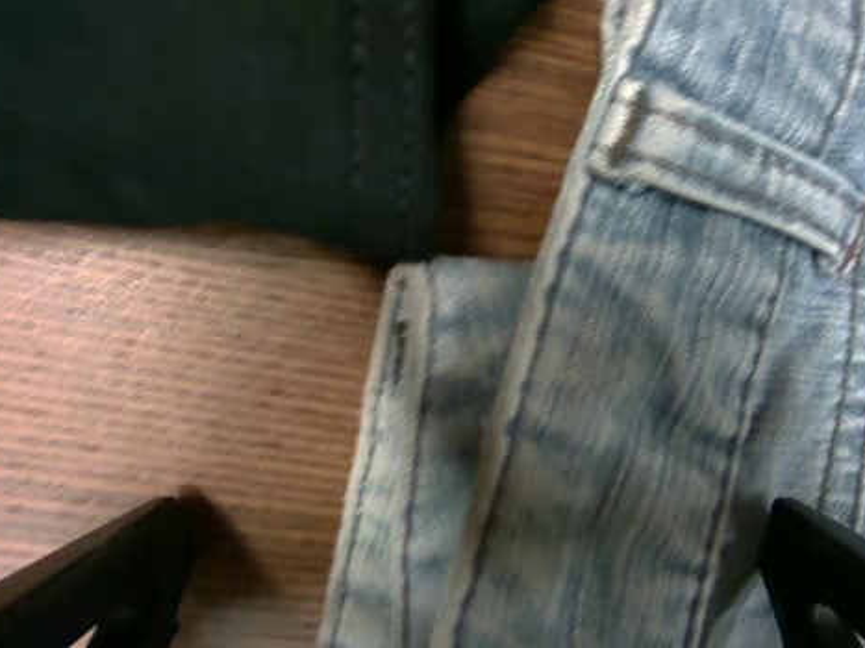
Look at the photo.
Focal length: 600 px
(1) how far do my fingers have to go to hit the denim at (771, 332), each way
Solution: 2.1 inches to the right, then 0.9 inches up, then 0.9 inches forward.
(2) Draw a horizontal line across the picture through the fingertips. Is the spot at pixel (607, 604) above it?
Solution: No.
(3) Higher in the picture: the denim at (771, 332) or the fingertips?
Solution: The denim at (771, 332).
